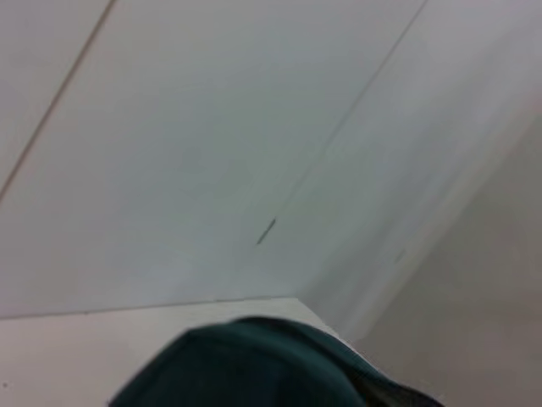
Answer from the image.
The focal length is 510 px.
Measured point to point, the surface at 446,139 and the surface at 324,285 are 0.37 metres apart.
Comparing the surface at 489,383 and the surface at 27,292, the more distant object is the surface at 489,383.
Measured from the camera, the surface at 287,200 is 0.68 metres away.
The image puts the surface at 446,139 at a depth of 1.00 metres.
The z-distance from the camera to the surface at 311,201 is 0.73 metres.
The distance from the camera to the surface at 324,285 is 1.02 metres.
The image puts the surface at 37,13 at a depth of 0.31 metres.
